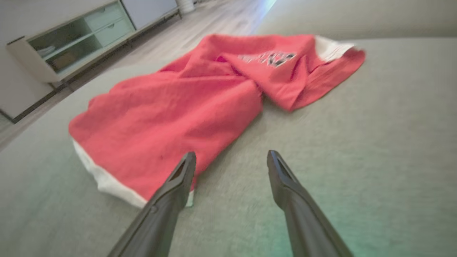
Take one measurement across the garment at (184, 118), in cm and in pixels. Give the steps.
Actual span ≈ 31.6 cm
Opposite edges: (92, 174), (322, 37)
Span in the image = √((322 - 92)² + (174 - 37)²) = 268 px
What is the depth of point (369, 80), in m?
0.185
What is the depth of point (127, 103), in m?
0.196
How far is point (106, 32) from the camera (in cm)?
170.6
